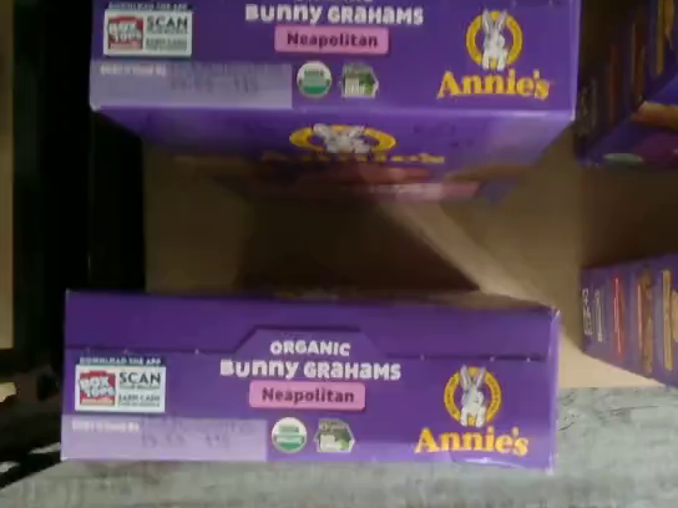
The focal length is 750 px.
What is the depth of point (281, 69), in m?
0.212
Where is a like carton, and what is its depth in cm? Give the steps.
Pixel: (337, 49)
Opposite edges: (91, 70), (574, 81)
Size in pixels = √((574 − 91)² + (81 − 70)²) = 483 px
Physical size ≈ 13.5 cm
Depth = focal length × physical size ÷ size in pixels = 750 × 13.5 ÷ 483 = 21.0 cm
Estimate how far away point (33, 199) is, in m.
0.338
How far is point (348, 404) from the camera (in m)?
0.205
